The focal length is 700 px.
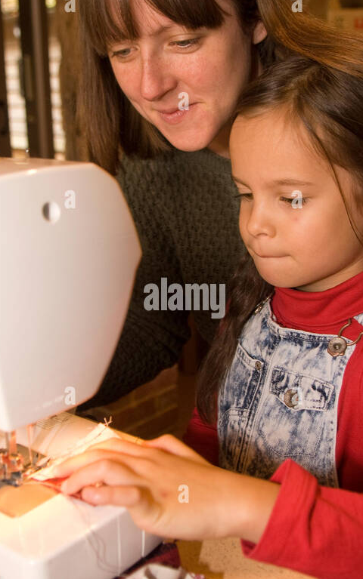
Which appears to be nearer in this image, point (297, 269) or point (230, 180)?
point (297, 269)

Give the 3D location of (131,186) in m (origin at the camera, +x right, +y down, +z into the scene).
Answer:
(-0.10, -0.21, 1.43)

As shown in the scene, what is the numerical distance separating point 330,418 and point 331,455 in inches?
2.1

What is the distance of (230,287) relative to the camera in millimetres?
1418

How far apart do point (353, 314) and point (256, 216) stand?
0.69 ft

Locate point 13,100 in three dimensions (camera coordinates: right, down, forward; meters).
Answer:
(-1.05, -1.19, 4.49)

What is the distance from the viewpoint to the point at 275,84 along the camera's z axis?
100 cm

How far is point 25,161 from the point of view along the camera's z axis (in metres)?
0.69

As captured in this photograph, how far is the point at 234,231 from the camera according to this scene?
1.39 metres

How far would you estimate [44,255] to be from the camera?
0.62 meters

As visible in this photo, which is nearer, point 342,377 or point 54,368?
point 54,368

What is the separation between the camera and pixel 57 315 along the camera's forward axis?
656 millimetres

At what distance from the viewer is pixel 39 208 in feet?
2.02

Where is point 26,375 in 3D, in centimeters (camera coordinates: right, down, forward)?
(-14, 8, 65)

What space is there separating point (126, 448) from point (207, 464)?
9 centimetres

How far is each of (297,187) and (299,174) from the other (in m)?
0.02

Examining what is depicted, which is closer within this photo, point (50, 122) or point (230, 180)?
point (230, 180)

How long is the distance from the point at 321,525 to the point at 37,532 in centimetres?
28

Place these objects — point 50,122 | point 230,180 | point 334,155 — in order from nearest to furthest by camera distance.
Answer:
point 334,155, point 230,180, point 50,122

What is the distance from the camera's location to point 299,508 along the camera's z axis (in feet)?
2.27

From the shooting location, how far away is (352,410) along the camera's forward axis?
101cm

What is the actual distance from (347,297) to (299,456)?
0.25 metres

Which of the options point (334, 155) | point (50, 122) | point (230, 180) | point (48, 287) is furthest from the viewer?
point (50, 122)
